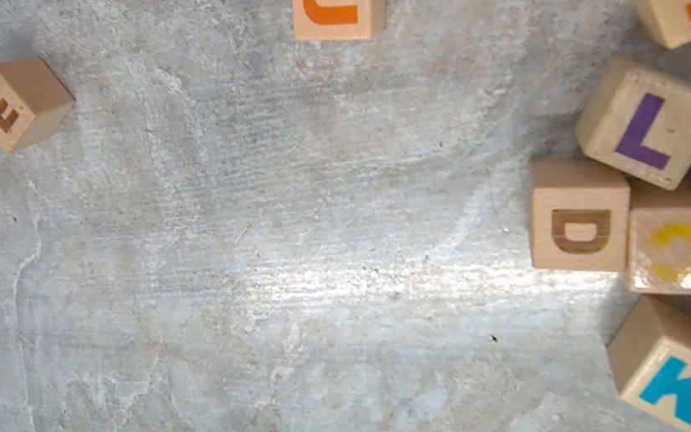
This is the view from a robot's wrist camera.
Question: The spot at pixel (416, 275) — depth? (Unit: cm)
Answer: 26.2

Question: How far is the spot at pixel (0, 74) from me, looking through this camera? (Unit: cm)
Answer: 24.6

Question: If you stretched a string from the spot at pixel (0, 74) straight to the spot at pixel (603, 284), how long would it be? (Unit: cm)
Answer: 27.7

Question: How far does the camera sit from the spot at pixel (90, 47)? (Unit: cm)
Answer: 26.1

Question: Compute the norm of the vector from the spot at pixel (416, 275) to the spot at pixel (640, 423). (Unit: cm)
Answer: 10.9

Question: The spot at pixel (437, 272): less than 12 centimeters from camera?
Answer: No.

Question: How much larger is the depth of the spot at pixel (63, 146) than that of the spot at pixel (603, 284)? (Unit: cm)
Answer: 4.4

